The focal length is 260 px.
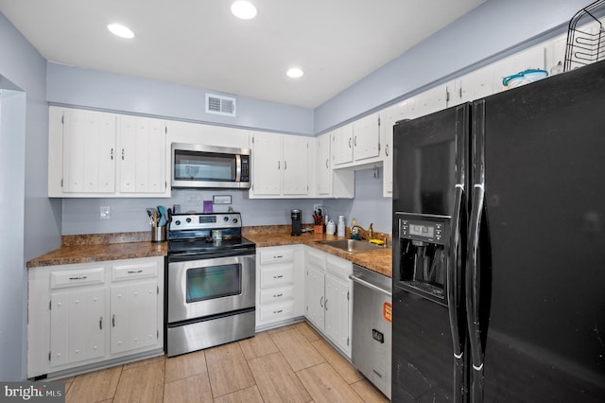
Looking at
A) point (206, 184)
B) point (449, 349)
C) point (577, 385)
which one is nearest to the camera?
point (577, 385)

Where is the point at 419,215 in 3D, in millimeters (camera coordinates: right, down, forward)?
(583, 68, 1302)

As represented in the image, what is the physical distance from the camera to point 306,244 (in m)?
2.86

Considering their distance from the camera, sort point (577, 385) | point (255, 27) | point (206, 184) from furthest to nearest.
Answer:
point (206, 184), point (255, 27), point (577, 385)

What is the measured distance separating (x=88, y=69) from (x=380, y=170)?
302cm

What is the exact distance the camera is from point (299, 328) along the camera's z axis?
286cm

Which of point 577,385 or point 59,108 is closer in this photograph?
point 577,385

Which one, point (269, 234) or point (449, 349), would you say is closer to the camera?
point (449, 349)

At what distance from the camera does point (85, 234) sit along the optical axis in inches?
104

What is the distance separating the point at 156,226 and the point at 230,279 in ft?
3.24

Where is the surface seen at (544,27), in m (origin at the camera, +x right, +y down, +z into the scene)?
(1.25, -0.89, 1.34)

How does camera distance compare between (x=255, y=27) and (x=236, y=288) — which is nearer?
(x=255, y=27)

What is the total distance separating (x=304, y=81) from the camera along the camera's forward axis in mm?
2717

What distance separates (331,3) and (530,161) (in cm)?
145

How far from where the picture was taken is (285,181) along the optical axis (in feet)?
11.0

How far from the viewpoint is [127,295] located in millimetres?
2203

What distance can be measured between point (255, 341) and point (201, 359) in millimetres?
525

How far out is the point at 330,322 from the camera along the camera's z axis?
8.05ft

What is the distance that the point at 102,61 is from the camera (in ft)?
7.58

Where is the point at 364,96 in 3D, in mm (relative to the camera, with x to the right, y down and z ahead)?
(619, -1054, 2609)

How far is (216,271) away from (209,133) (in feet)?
4.92

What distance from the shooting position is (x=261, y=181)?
3189 millimetres

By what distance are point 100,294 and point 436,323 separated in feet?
8.03
